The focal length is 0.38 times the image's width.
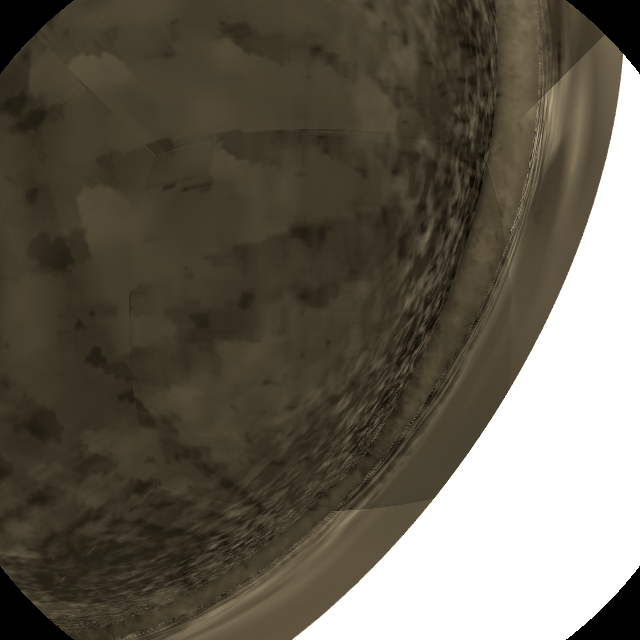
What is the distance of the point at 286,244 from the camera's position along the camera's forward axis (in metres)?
0.123

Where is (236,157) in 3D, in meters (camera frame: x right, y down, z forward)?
(-0.033, -0.065, 0.078)

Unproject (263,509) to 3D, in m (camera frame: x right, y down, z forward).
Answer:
(-0.114, 0.383, 0.378)

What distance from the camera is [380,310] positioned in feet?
0.886

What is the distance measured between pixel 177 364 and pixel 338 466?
832 millimetres

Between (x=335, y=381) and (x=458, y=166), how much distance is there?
0.339 m

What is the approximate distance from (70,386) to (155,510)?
0.550ft

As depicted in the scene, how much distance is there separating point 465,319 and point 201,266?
2.331 feet

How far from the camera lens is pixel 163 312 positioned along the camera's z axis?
3.49 inches

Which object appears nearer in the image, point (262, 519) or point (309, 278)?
point (309, 278)

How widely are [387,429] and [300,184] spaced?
49.96 inches

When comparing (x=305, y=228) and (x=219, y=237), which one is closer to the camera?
(x=219, y=237)

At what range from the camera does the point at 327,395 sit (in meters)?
0.279

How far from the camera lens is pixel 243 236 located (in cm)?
10.2

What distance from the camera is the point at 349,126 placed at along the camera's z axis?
0.350 feet

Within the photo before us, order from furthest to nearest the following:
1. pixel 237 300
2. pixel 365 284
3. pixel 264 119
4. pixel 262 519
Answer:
pixel 262 519
pixel 365 284
pixel 237 300
pixel 264 119

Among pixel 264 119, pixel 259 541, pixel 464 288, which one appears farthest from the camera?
pixel 259 541

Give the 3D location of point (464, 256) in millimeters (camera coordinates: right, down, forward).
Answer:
(381, -167, 548)

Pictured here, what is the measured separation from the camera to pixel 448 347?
0.704 meters

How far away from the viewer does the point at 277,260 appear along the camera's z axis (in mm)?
124

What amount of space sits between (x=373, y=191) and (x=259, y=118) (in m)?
0.102

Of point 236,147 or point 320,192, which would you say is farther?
point 320,192

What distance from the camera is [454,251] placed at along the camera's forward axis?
1.469ft
